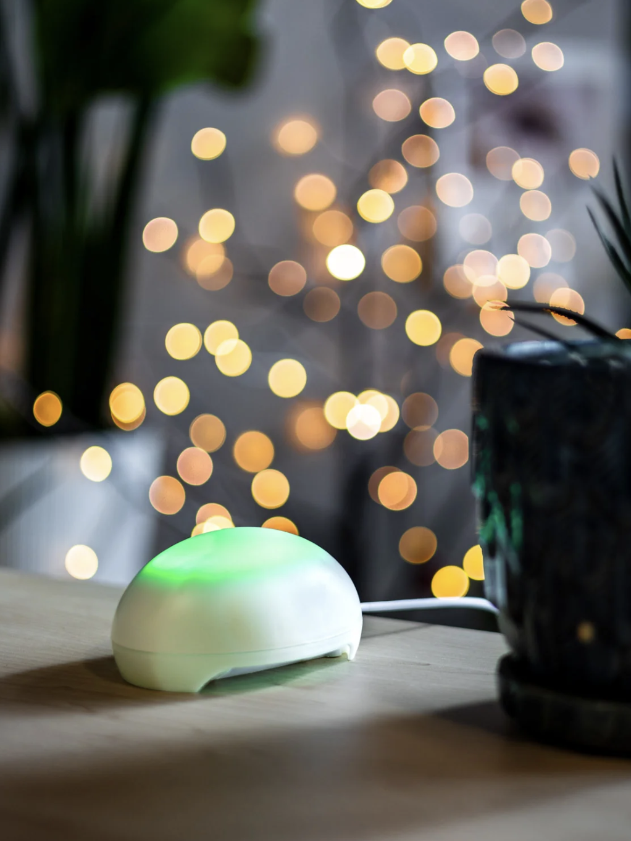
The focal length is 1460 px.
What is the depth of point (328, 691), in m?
0.650
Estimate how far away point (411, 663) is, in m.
0.692
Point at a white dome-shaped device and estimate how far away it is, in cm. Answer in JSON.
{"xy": [233, 609], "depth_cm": 64.0}
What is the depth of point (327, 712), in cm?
62.5
